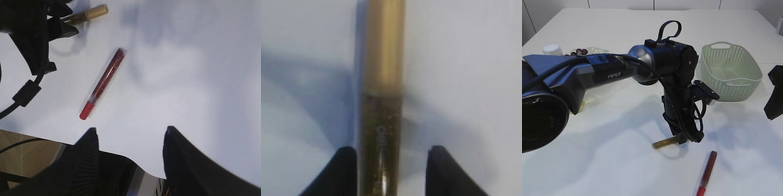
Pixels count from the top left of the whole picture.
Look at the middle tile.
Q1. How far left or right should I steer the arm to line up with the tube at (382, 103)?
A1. left 0.003 m

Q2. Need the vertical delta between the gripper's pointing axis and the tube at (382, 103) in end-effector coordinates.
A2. up 0.024 m

